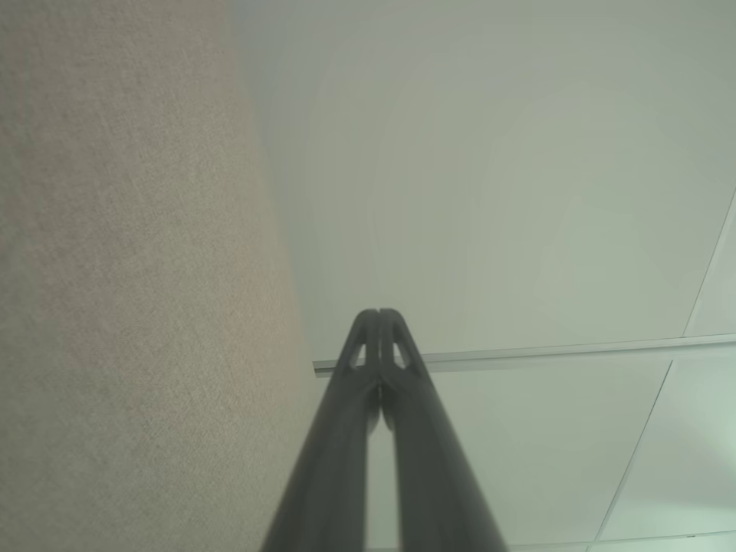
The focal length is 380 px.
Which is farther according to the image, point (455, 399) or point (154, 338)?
point (455, 399)

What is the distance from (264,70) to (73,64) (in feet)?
1.965

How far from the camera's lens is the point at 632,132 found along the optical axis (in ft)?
2.190

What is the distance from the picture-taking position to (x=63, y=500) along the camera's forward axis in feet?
0.523

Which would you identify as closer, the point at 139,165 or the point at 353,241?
the point at 139,165

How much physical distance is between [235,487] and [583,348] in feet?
2.945

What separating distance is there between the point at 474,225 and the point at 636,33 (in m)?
0.406

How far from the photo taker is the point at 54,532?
0.155 meters

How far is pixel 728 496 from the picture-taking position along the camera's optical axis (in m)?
1.056

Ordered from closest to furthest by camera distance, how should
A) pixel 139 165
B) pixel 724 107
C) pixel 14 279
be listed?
pixel 14 279 < pixel 139 165 < pixel 724 107

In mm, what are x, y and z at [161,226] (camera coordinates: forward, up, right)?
(232, 30, -123)

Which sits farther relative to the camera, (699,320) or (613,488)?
(613,488)

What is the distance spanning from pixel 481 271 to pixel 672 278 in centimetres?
42.8

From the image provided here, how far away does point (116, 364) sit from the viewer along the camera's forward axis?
191mm

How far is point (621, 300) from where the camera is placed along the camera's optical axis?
84.0 cm

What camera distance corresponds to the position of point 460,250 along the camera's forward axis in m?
0.794

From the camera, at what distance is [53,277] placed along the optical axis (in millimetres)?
162

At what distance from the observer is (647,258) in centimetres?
77.9

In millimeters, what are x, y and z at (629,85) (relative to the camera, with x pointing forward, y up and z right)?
(633, 334, 456)

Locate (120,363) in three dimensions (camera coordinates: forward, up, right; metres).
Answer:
(0.193, -0.045, -0.125)

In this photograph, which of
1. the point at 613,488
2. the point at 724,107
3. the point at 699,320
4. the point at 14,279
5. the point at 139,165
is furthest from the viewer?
the point at 613,488

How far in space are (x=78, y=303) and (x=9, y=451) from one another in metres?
0.064

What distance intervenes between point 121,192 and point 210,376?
0.446 feet
